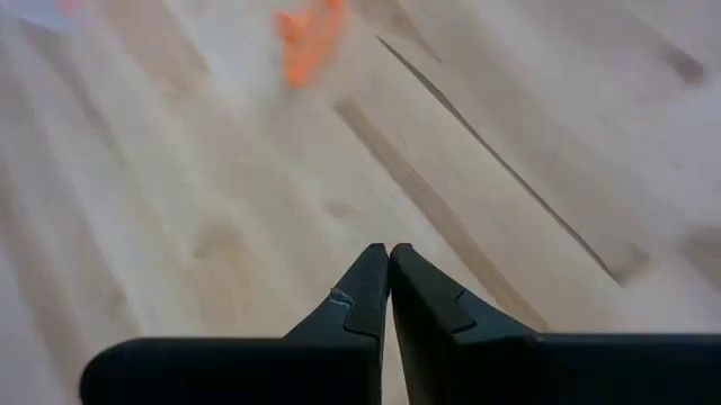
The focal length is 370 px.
Query: How far away from the viewer does the surface at (465,60) sit in cm? Roughly is fine.
Result: 19 centimeters
Query: How far away from the viewer does the surface at (641,264) sit in cm? Roughly is fine.
Result: 15 centimeters
Query: How far away from the viewer does the surface at (281,268) sit in cm? Roughly is fine.
Result: 20 centimeters
